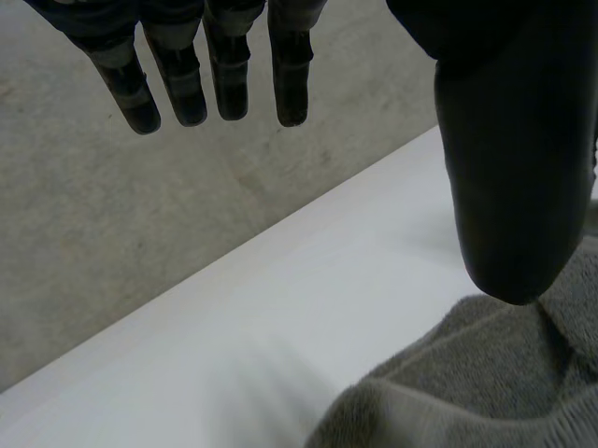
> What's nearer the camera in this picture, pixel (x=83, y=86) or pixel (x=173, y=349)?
Pixel (x=173, y=349) is nearer.
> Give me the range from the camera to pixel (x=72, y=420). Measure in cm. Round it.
That's 44 centimetres.
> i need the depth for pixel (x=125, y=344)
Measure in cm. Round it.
56 centimetres, roughly.
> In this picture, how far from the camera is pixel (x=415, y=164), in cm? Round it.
Around 75 centimetres.
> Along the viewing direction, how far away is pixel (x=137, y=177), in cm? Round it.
I'd estimate 65 centimetres.
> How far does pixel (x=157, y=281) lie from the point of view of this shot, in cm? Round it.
The camera is 69 centimetres from pixel (x=157, y=281).
